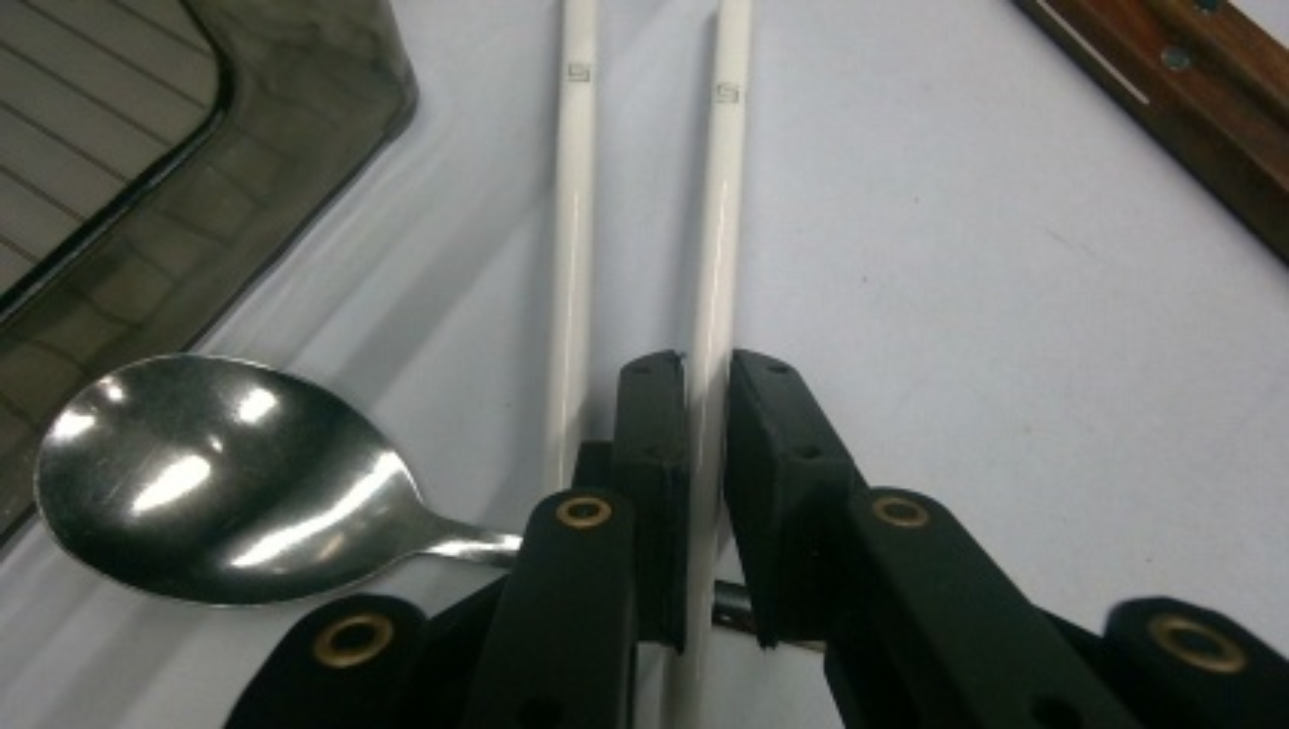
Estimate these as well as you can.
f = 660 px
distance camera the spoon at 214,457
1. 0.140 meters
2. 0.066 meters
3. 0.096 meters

3. 0.096 meters

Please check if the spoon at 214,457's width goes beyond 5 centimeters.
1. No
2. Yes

1. No

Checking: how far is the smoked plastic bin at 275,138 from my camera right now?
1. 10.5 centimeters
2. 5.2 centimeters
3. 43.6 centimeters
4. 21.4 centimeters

1. 10.5 centimeters

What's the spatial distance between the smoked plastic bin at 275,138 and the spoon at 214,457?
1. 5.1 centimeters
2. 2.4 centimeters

1. 5.1 centimeters

